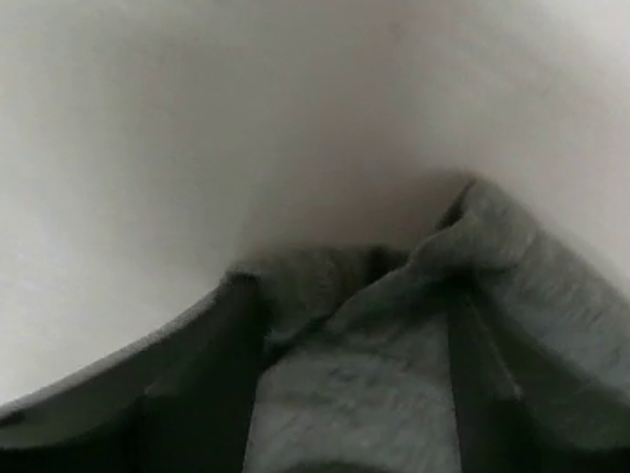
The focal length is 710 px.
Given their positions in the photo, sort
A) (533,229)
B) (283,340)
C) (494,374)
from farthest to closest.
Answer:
(283,340)
(533,229)
(494,374)

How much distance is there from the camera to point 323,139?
0.135 m

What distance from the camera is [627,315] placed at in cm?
15.1

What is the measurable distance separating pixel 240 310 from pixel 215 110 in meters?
0.038

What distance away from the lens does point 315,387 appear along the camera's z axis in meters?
0.170

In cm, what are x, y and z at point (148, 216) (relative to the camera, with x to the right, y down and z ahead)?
(-3.5, -0.4, 15.4)

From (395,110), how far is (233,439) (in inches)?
2.54

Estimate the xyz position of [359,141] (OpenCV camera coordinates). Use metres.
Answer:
(0.009, -0.018, 0.135)

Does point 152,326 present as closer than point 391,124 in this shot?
No

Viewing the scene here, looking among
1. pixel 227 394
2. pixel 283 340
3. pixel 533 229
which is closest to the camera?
pixel 227 394

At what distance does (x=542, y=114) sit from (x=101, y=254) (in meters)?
0.100

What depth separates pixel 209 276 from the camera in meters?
0.163

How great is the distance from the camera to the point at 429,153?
0.439 feet

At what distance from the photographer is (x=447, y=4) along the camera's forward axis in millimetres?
114

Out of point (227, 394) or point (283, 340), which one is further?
point (283, 340)

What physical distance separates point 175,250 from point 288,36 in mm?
59

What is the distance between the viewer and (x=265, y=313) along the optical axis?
0.152 m

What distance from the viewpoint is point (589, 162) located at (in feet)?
0.428

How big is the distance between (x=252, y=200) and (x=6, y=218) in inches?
2.20

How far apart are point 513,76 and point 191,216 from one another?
72 mm

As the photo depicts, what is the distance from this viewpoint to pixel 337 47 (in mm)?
122

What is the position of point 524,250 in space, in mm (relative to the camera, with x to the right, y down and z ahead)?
(42, 3, 140)

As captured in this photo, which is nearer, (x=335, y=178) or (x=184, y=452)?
(x=184, y=452)
